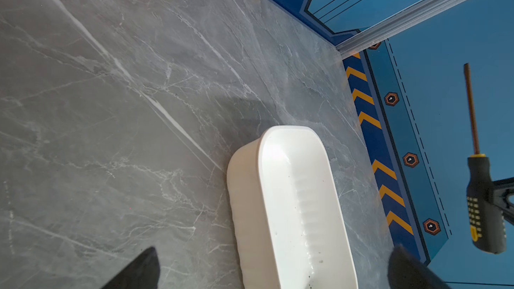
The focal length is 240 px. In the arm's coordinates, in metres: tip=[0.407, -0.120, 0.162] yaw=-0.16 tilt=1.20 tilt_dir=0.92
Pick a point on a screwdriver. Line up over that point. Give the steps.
Screwdriver: pixel (483, 207)
Going straight down, the gripper lands at: (117, 264)
Error right in the picture ≈ 0.254 m
Error up in the picture ≈ 0.047 m
Picture right, in the arm's axes = (cos(yaw), sin(yaw)) = (cos(-0.16), sin(-0.16)) = (0.987, -0.159)
Picture up, in the arm's axes = (-sin(yaw), cos(yaw)) = (0.159, 0.987)
Move = error right × picture right + error up × picture up = 0.254 × (0.987, -0.159) + 0.047 × (0.159, 0.987) = (0.258, 0.006) m
New position = tip + move = (0.407, -0.120) + (0.258, 0.006) = (0.665, -0.114) m
Distance to move = √(0.258² + 0.006²) = 0.258 m
Lined up already (within 0.02 m)? 0.258 ≥ 0.02, so no
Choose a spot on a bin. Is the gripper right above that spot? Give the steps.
Bin: pixel (297, 211)
Going straight down, the gripper lands at: (117, 264)
Error right in the picture ≈ 0.239 m
Error up in the picture ≈ 0.068 m
Picture right, in the arm's axes = (cos(yaw), sin(yaw)) = (cos(-0.16), sin(-0.16)) = (0.987, -0.159)
Picture up, in the arm's axes = (-sin(yaw), cos(yaw)) = (0.159, 0.987)
Move = error right × picture right + error up × picture up = 0.239 × (0.987, -0.159) + 0.068 × (0.159, 0.987) = (0.247, 0.029) m
New position = tip + move = (0.407, -0.120) + (0.247, 0.029) = (0.654, -0.091) m
Distance to move = √(0.247² + 0.029²) = 0.249 m
Lined up (within 0.02 m)? 0.249 ≥ 0.02, so no
